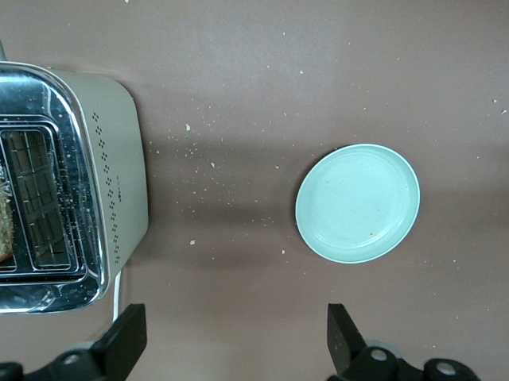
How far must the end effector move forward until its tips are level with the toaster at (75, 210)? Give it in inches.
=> about 5.0 inches
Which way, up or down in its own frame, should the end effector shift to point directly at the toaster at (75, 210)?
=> up
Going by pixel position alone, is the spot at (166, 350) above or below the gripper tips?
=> below
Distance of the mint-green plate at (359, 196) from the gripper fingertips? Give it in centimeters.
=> about 38.1 centimeters
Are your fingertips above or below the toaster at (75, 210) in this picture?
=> below
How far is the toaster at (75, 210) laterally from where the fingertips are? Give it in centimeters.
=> left: 16.1 centimeters
